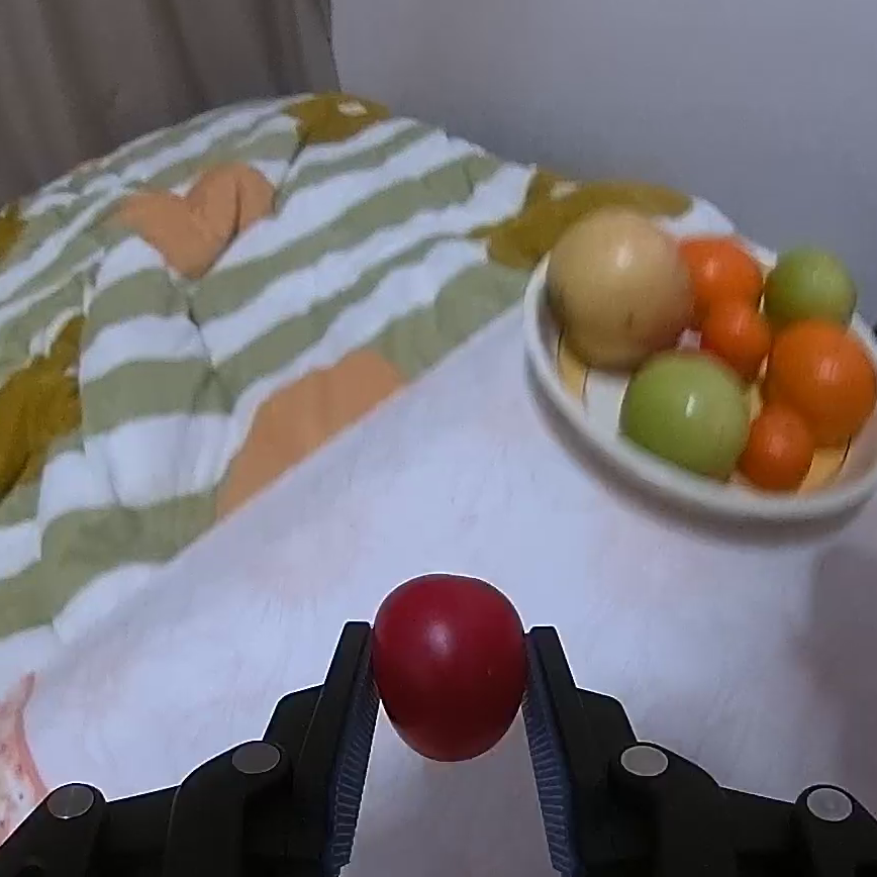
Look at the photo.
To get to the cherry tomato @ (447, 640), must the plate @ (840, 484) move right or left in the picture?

Left.

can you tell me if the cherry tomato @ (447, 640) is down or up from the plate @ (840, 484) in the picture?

Down.

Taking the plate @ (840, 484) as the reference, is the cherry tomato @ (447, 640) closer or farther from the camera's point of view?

Closer.

